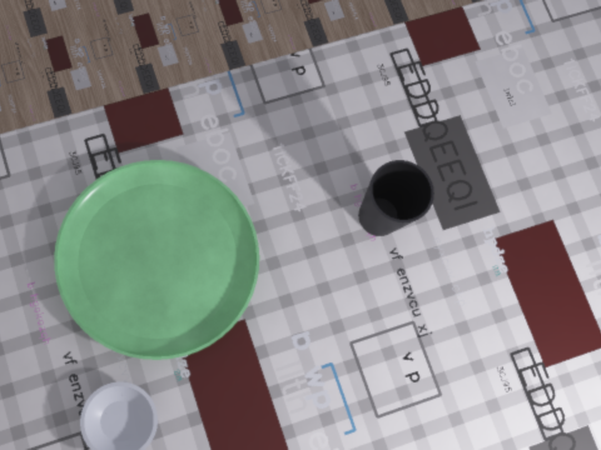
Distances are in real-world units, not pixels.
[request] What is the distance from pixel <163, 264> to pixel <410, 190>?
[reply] About 0.286 meters.
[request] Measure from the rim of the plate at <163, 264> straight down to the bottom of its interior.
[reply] About 0.014 meters.
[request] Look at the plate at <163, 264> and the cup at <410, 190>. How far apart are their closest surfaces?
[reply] About 0.121 meters.
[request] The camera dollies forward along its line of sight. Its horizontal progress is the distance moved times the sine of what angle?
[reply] About 16 deg.
